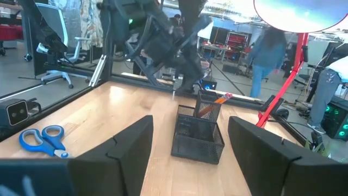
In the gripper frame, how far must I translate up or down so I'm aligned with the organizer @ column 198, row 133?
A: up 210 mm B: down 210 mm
B: down 210 mm
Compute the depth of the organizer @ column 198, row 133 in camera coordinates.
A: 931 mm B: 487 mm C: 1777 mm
B: 487 mm
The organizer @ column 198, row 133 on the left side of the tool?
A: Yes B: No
B: No
